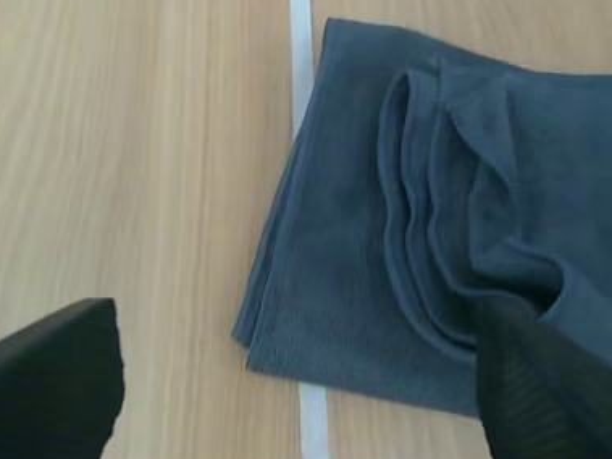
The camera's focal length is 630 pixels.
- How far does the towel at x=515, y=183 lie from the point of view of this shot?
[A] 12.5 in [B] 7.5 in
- A
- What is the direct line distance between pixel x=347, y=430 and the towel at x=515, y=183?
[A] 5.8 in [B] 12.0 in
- A
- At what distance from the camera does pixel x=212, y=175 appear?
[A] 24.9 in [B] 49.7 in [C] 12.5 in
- C
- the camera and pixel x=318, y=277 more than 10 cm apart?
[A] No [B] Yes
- B
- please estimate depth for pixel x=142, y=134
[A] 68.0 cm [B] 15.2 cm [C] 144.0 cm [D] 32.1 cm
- D
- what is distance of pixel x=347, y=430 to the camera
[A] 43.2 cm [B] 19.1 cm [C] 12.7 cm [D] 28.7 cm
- D
